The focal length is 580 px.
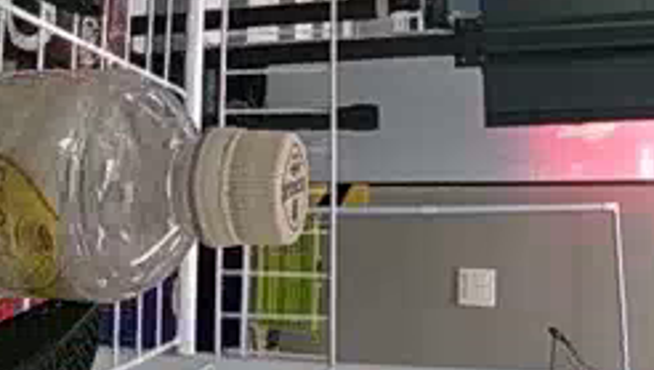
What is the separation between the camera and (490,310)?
191.0cm

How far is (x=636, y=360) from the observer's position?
1.80 metres

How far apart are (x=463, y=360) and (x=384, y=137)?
80.0cm

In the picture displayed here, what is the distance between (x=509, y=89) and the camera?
132.5 centimetres

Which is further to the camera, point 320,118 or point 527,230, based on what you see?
point 527,230

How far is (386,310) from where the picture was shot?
199.2 cm

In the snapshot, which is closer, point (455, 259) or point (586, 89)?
point (586, 89)

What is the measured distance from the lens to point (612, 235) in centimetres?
184.0

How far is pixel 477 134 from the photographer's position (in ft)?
6.60

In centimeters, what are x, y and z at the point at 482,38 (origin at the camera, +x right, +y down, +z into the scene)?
(33.9, -32.0, 124.0)

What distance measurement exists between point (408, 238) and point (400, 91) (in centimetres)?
53.4

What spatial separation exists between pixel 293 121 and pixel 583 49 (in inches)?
29.94

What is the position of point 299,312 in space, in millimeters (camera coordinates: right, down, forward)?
(-82, 372, 1721)

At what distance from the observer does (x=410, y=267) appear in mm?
1983

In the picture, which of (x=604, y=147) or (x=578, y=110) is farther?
(x=604, y=147)

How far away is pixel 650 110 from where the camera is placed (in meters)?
1.29

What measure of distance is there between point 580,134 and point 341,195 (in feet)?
2.76

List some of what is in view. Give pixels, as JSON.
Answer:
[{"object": "bottle", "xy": [22, 190]}]
